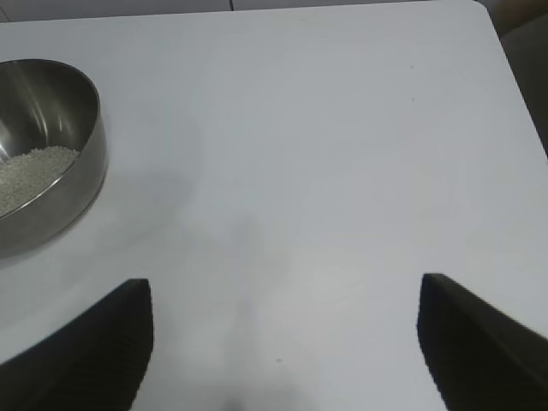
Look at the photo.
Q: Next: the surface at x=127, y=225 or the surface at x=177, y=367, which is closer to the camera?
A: The surface at x=177, y=367
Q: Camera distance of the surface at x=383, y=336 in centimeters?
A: Approximately 33.2 cm
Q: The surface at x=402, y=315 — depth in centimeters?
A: Approximately 34.2 cm
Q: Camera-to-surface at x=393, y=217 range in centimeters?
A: Approximately 40.1 cm
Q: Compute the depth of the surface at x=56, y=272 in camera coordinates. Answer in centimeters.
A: Approximately 37.5 cm
